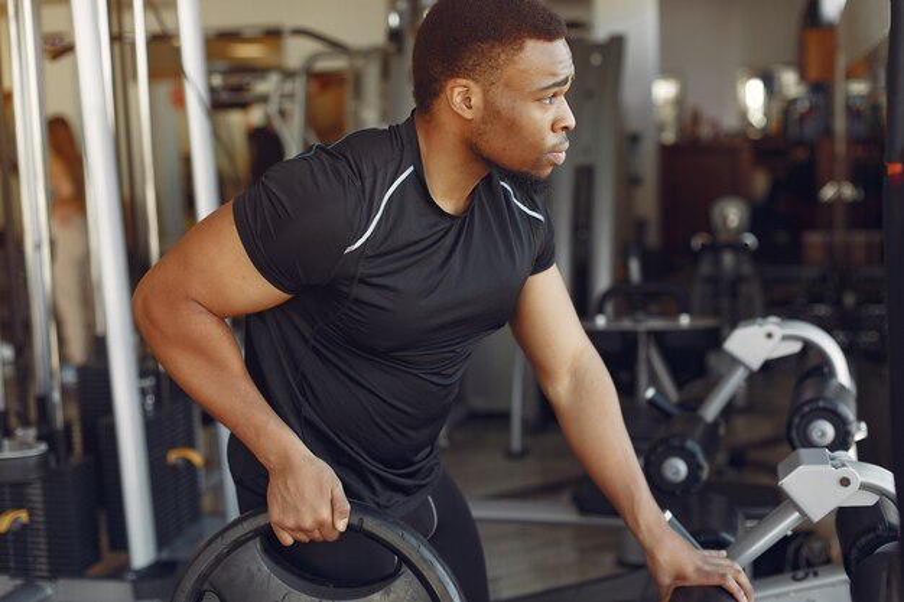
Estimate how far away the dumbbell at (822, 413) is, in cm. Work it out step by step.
Endpoints: (825, 365), (825, 448)
Actual size ≈ 15.6 cm
Size in pixels = 448 - 365 = 83 px
Focal length ≈ 1130 px
Distance = focal length * actual size / size in pixels = 1130 * 15.6 / 83 = 212.4 cm
